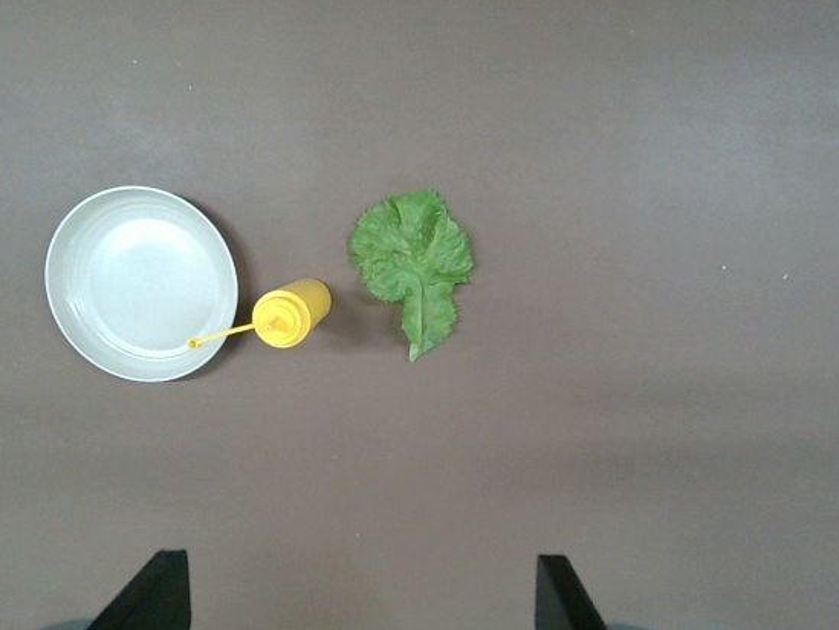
What's the range from the camera to the green lettuce leaf at (408, 250)? Answer in a sentence. -> The distance from the camera to the green lettuce leaf at (408, 250) is 59.5 cm.
Please work out how wide the green lettuce leaf at (408, 250) is. Answer in a sentence. -> The green lettuce leaf at (408, 250) has a width of 10.9 cm.
